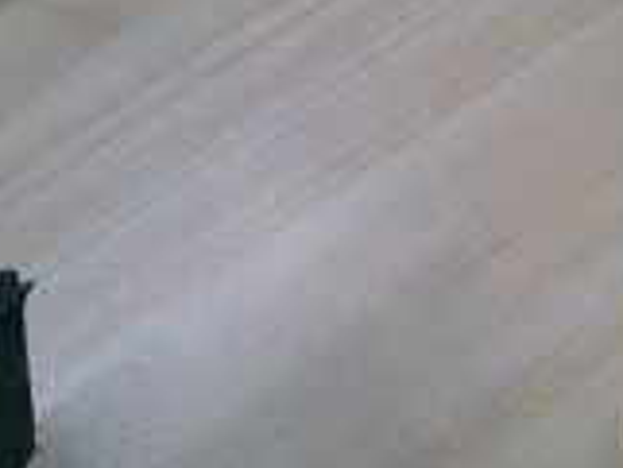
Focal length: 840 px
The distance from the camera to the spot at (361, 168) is 6 in.
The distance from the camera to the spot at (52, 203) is 5 in.
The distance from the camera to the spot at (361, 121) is 6 in.
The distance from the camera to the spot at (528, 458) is 5 in.
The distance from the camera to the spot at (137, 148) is 6 in.
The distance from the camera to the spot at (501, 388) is 5 in.
